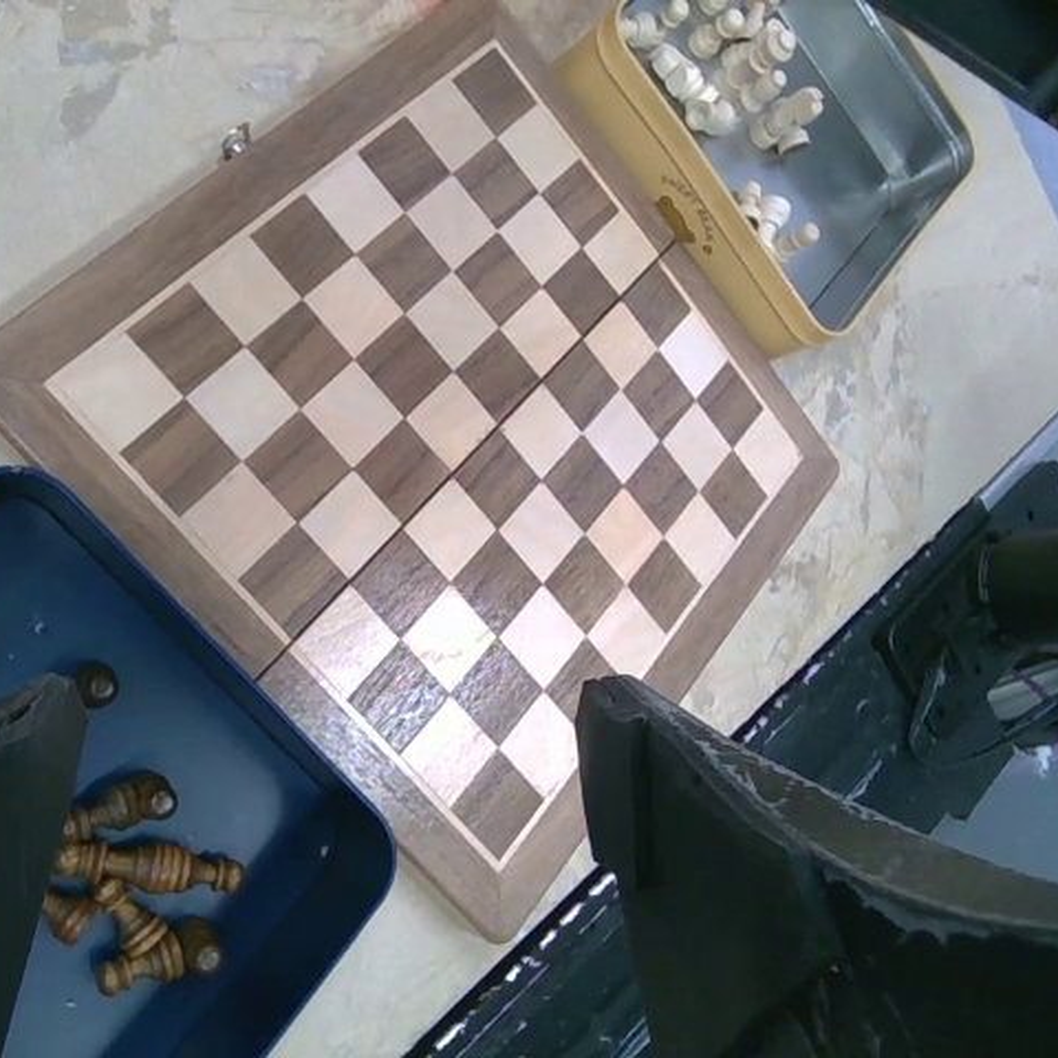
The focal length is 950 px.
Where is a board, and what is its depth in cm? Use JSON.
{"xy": [400, 406], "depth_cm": 36.7}
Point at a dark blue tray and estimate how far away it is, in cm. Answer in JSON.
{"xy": [9, 563], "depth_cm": 31.9}
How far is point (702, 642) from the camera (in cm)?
41.9
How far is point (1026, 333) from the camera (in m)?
0.595
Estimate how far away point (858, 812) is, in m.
0.094
